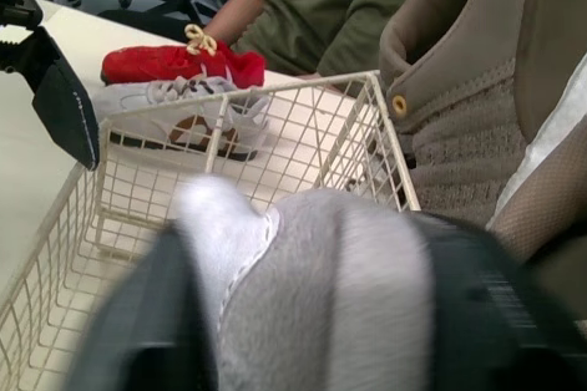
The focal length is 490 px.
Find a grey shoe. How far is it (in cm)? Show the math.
Pixel: (314, 309)
Endpoints: (206, 306), (432, 313)
Apparent size = sqrt((432 - 206)^2 + (313 - 306)^2) = 226 px
Actual size ≈ 2.9 cm
Depth = focal length * actual size / apparent size = 490 * 2.9 / 226 = 6.3 cm
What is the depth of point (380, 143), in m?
0.246
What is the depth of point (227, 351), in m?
0.061
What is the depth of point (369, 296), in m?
0.062
